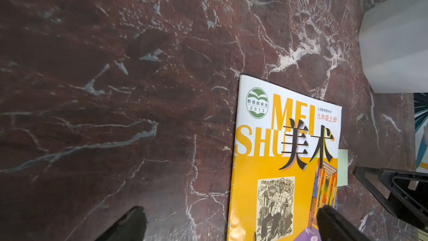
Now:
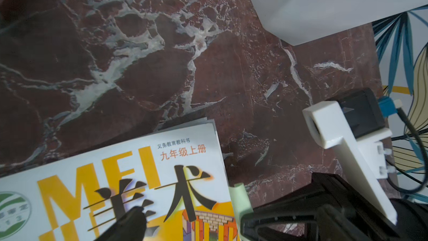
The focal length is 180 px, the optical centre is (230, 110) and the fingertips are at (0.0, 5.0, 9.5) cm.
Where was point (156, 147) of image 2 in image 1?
[317, 108]
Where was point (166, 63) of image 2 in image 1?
[318, 64]
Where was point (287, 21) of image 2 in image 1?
[388, 72]
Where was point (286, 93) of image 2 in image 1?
[367, 124]
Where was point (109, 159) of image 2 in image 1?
[298, 102]
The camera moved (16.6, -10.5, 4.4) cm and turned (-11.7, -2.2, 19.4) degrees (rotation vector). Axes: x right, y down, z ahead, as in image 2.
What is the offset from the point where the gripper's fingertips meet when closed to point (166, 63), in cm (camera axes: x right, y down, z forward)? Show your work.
Match in image 1: (318, 64)
Lens distortion: small
Corrected for the turn = (318, 64) rotated by (11.7, 2.2, -19.4) degrees = (306, -11)
Shift in x = 306 - 166 = 140 px
Pixels from centre = 306 - 230 = 76 px
Depth = (focal length * move right - pixels from centre * move ahead) / shift = (180 * 16.6 - 76 * 4.4) / 140 = (2988 - 334.4) / 140 = 2653.6 / 140 = 19.0 cm
Right of the camera: about -6.8 cm
Down from the camera: about -4.7 cm
Offset = (right, down, depth) - fingertips = (-6.8, -4.7, 19.0) - (0.0, 5.0, 9.5) = (-6.8, -9.7, 9.5) cm
Is that point where the fingertips would close? no
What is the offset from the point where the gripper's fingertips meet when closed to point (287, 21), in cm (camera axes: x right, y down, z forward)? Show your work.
Match in image 1: (388, 72)
Lens distortion: small
Corrected for the turn = (388, 72) rotated by (11.7, 2.2, -19.4) degrees = (386, -31)
Shift in x = 386 - 287 = 99 px
Pixels from centre = 386 - 230 = 156 px
Depth = (focal length * move right - pixels from centre * move ahead) / shift = (180 * 16.6 - 156 * 4.4) / 99 = (2988 - 686.4) / 99 = 2301.6 / 99 = 23.2 cm
Right of the camera: about 7.3 cm
Down from the camera: about -10.8 cm
Offset = (right, down, depth) - fingertips = (7.3, -10.8, 23.2) - (0.0, 5.0, 9.5) = (7.3, -15.8, 13.7) cm
Is that point where the fingertips would close? no
